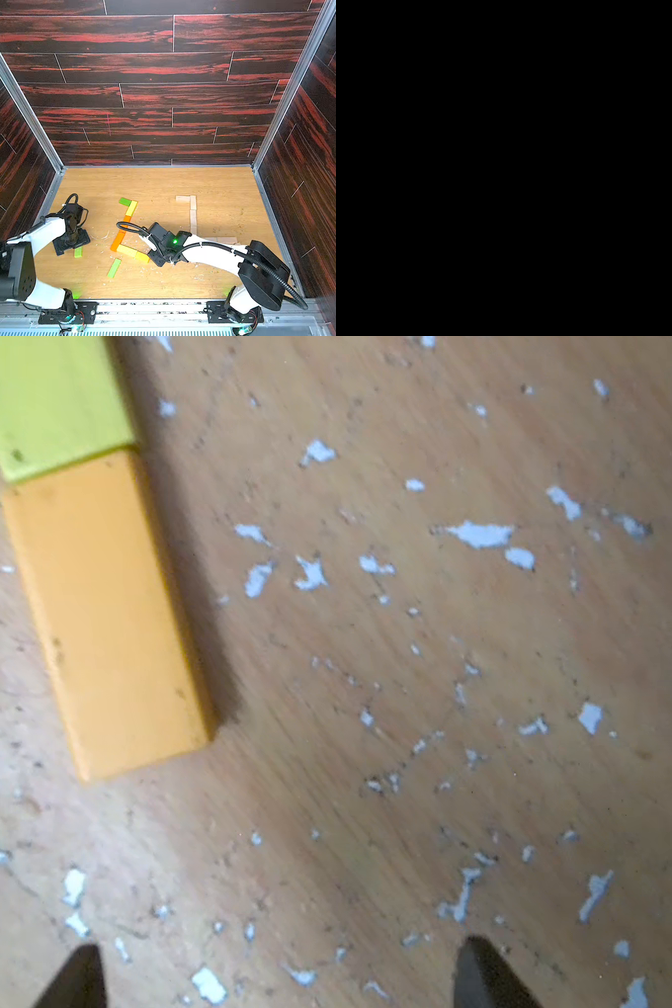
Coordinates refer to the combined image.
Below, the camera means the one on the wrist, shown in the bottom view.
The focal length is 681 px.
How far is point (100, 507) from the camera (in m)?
0.140
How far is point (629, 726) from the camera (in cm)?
15.4
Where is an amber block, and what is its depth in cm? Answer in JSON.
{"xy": [114, 619], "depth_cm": 14.0}
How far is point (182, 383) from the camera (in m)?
0.155
